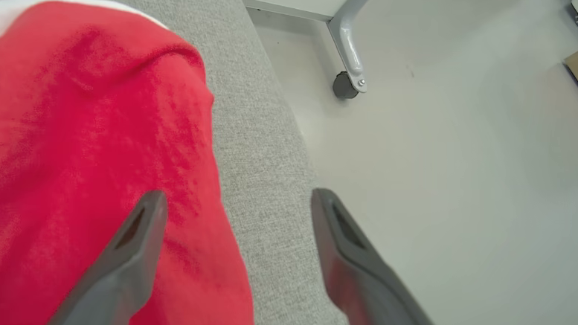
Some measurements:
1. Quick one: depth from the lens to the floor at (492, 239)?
Its depth is about 105.0 centimetres.
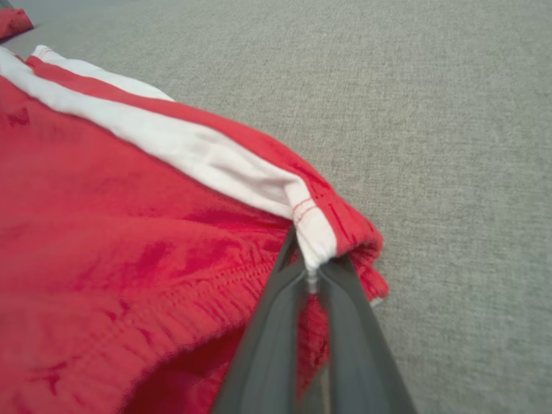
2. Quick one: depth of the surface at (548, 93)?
Its depth is about 10.9 centimetres.
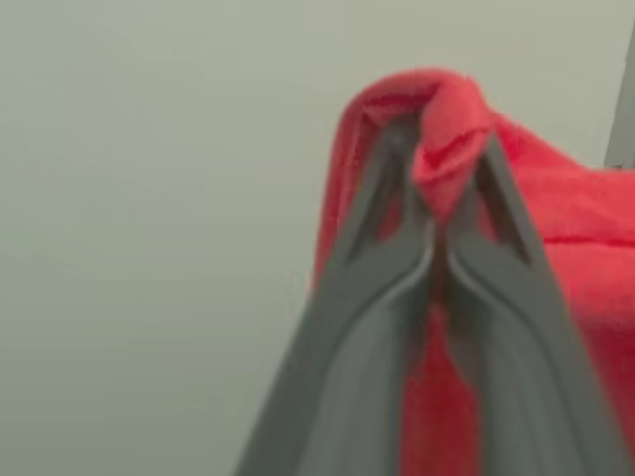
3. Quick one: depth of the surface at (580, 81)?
Its depth is about 62.1 centimetres.
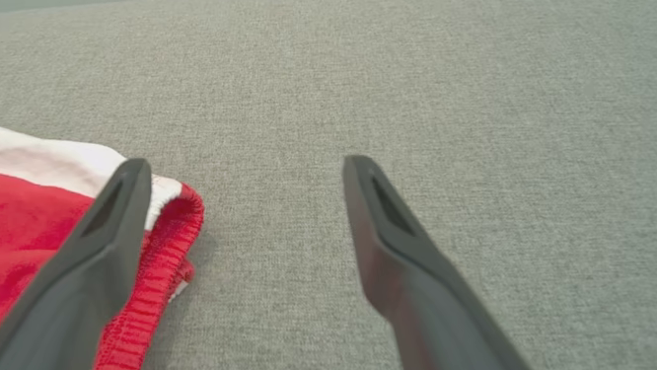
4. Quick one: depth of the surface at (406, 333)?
Its depth is about 8.1 centimetres.
